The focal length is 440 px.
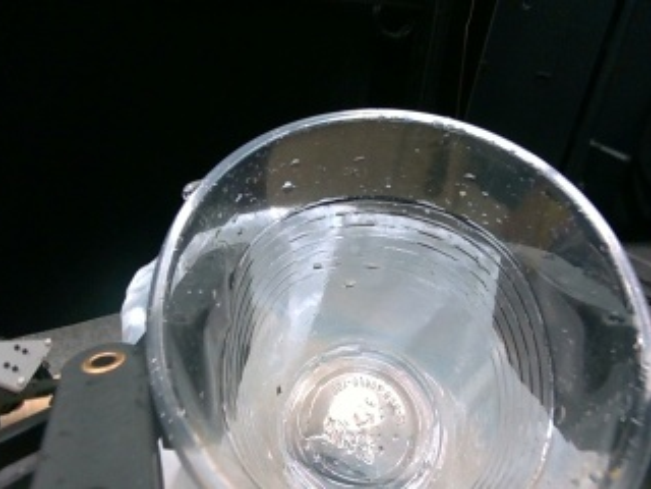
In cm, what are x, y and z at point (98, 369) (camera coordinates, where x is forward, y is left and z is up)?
(6.9, 3.5, -1.9)

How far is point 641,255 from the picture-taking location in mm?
1968

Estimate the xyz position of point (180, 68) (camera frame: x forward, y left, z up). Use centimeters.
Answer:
(104.1, 34.1, 41.4)

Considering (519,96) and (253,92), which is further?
(519,96)

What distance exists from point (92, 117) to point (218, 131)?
0.985ft

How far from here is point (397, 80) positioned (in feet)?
4.881

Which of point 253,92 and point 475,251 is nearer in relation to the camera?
point 475,251

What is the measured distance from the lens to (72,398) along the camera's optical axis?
0.064 metres

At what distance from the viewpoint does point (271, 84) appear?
1.202 metres

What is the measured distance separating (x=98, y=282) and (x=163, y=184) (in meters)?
0.305

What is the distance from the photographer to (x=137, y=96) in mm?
1013

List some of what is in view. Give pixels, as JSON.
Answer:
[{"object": "cup", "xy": [403, 314]}]

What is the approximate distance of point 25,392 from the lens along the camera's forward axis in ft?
1.358

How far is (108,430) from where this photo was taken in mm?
58

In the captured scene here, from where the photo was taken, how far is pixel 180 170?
1.153 meters

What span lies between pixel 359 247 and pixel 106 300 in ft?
3.983

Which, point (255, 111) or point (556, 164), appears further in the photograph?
point (556, 164)

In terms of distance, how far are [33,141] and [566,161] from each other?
1.479 metres
